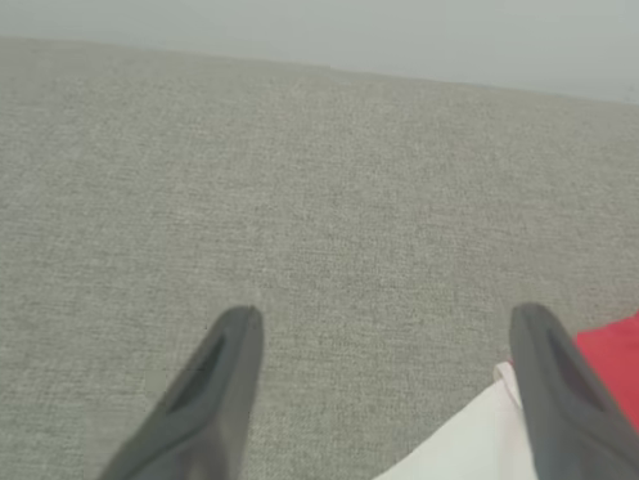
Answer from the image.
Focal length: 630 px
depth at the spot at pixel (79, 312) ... 9.2 inches
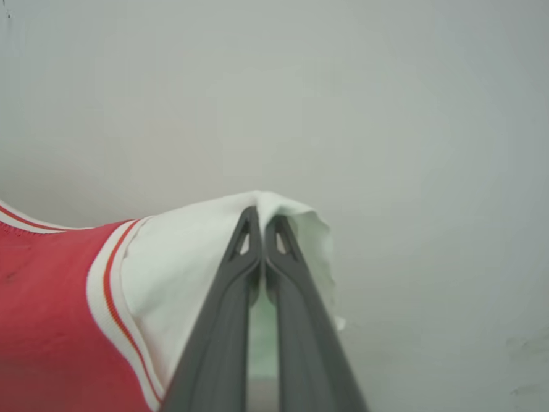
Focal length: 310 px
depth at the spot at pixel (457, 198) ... 13.7 inches
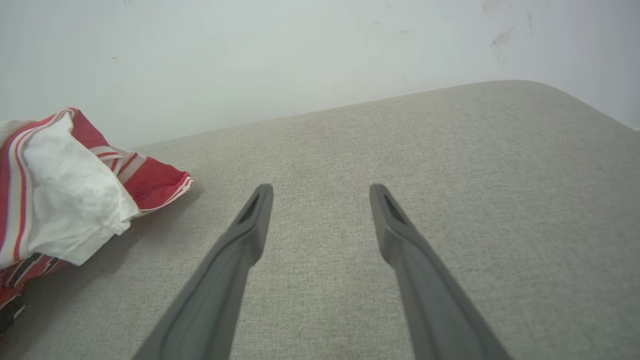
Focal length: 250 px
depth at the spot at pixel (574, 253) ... 6.4 inches
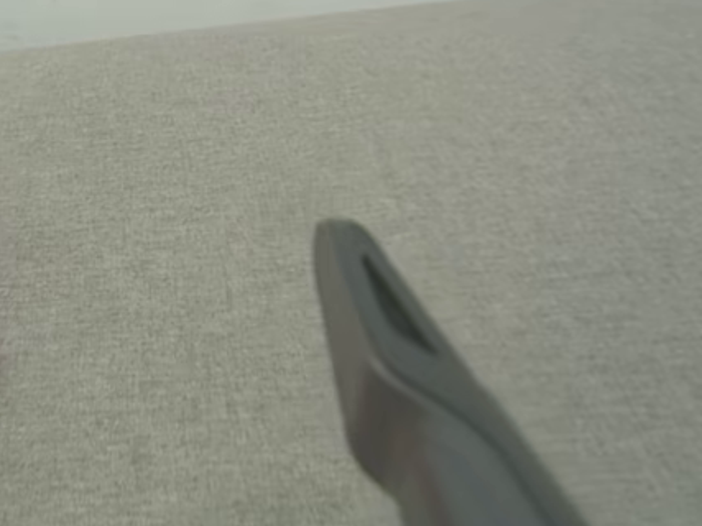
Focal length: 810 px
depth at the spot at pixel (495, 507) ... 3.0 inches
